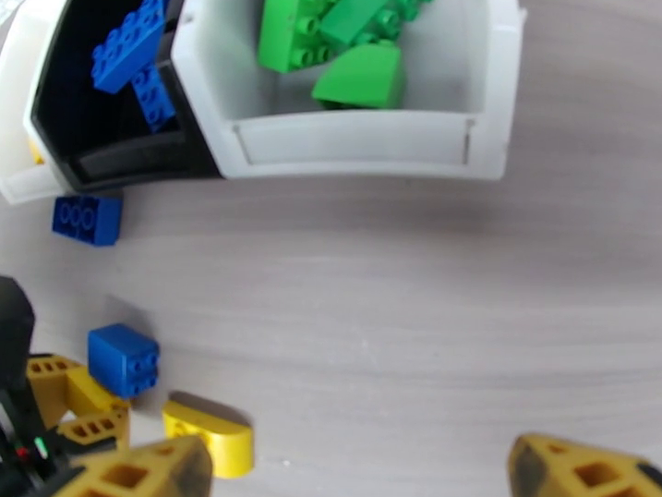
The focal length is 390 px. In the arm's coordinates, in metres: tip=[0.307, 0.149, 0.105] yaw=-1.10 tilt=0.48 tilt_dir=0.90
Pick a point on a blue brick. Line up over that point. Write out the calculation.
Blue brick: pixel (122, 357)
Where the gripper would land: (412, 363)
Gap right in the picture ≈ -0.159 m
Gap up in the picture ≈ -0.006 m
Picture right, in the arm's axes = (cos(yaw), sin(yaw)) = (cos(-1.10), sin(-1.10)) = (0.454, -0.891)
Picture up, in the arm's axes = (-sin(yaw), cos(yaw)) = (0.891, 0.454)
Move = gap right × picture right + gap up × picture up = -0.159 × (0.454, -0.891) + (-0.006) × (0.891, 0.454) = (-0.078, 0.139) m
Target = tip + move = (0.307, 0.149) + (-0.078, 0.139) = (0.229, 0.288) m
Distance to move = √((-0.078)² + 0.139²) = 0.159 m
Already lined up (within 0.02 m)? 0.159 ≥ 0.02, so no
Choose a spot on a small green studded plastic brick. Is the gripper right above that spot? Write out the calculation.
Small green studded plastic brick: pixel (371, 14)
Where the gripper would land: (412, 363)
Gap right in the picture ≈ -0.011 m
Gap up in the picture ≈ 0.156 m
Picture right, in the arm's axes = (cos(yaw), sin(yaw)) = (cos(-1.10), sin(-1.10)) = (0.454, -0.891)
Picture up, in the arm's axes = (-sin(yaw), cos(yaw)) = (0.891, 0.454)
Move = gap right × picture right + gap up × picture up = -0.011 × (0.454, -0.891) + 0.156 × (0.891, 0.454) = (0.134, 0.081) m
Target = tip + move = (0.307, 0.149) + (0.134, 0.081) = (0.441, 0.230) m
Distance to move = √(0.134² + 0.081²) = 0.157 m
Lined up (within 0.02 m)? 0.157 ≥ 0.02, so no
